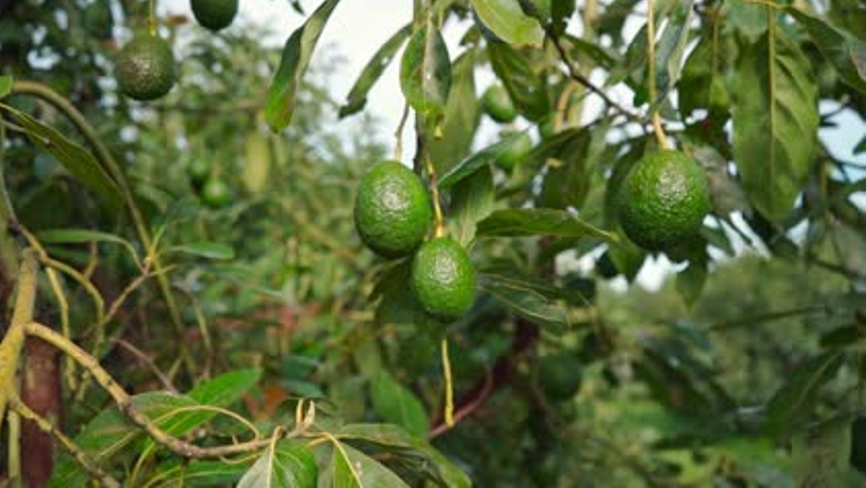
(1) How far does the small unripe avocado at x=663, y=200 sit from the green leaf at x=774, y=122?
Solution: The segment joining the green leaf at x=774, y=122 and the small unripe avocado at x=663, y=200 has a length of 0.23 m.
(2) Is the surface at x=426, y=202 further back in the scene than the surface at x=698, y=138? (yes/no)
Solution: No.
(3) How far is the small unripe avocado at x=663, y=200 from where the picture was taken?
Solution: Measured from the camera, the small unripe avocado at x=663, y=200 is 1.20 m away.
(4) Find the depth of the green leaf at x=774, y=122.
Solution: Relative to the camera, the green leaf at x=774, y=122 sits at a depth of 1.38 m.
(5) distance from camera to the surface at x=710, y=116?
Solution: In camera coordinates, the surface at x=710, y=116 has a depth of 1.48 m.
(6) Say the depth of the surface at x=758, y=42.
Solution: The distance from the camera to the surface at x=758, y=42 is 1.40 m.
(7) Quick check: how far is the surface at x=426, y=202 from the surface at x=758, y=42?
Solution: The real-world distance between the surface at x=426, y=202 and the surface at x=758, y=42 is approximately 0.41 m.
